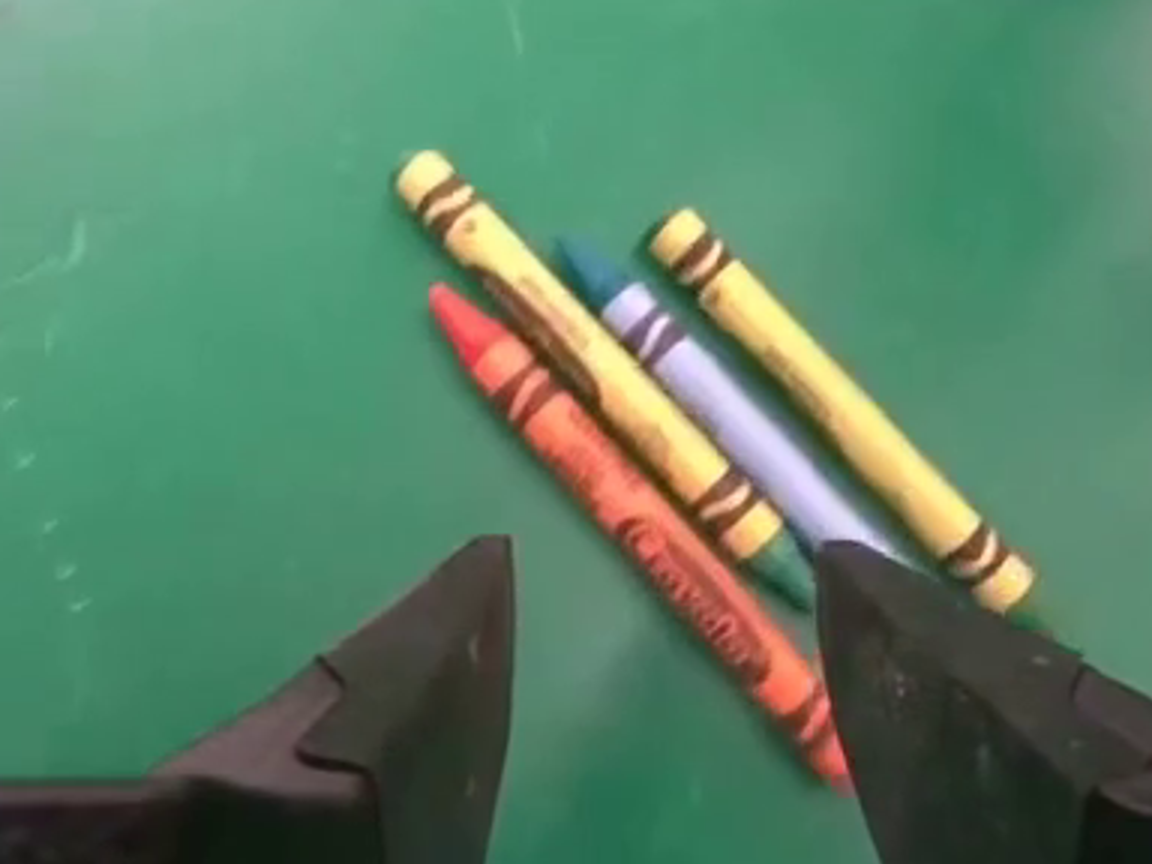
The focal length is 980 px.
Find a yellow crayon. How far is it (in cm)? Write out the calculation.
Location: (955, 535)
Opposite edges: (662, 222), (1019, 603)
Apparent size = √((1019 - 662)² + (603 - 222)²) = 522 px
True size ≈ 7.9 cm
Distance from the camera = focal length · true size / apparent size = 980 · 7.9 / 522 = 14.8 cm
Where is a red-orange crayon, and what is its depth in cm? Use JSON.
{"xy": [697, 583], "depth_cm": 13.6}
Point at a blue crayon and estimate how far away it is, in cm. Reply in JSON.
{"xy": [676, 358], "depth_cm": 14.5}
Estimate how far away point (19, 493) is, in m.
0.13
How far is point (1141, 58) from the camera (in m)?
0.18
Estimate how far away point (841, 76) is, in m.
0.17
